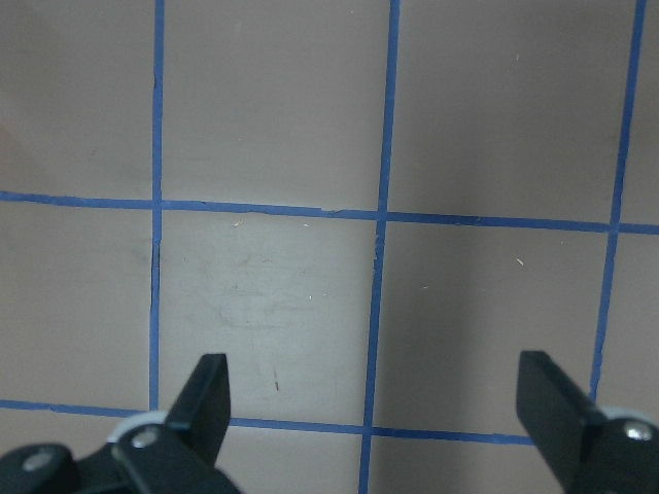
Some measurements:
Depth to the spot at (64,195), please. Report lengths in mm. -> Roughly 514 mm.
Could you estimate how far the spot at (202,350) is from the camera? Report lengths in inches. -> Roughly 21 in.
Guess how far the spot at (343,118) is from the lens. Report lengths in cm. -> Roughly 50 cm.
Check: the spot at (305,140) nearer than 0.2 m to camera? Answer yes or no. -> No.
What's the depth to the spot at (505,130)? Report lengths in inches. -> Roughly 19 in.
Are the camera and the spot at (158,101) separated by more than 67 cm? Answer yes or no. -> No.
